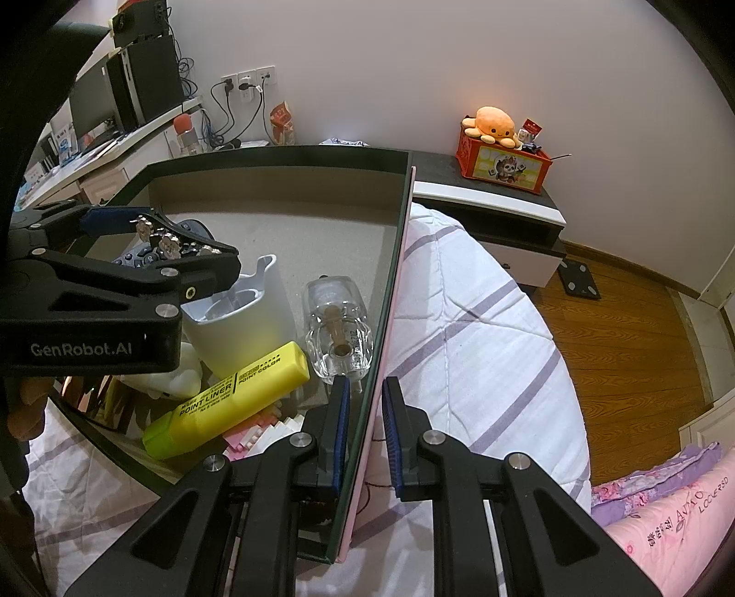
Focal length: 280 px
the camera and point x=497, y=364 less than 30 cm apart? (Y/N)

Y

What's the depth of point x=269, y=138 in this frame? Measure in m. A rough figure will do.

1.01 m

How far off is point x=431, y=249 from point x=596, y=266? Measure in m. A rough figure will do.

1.68 m

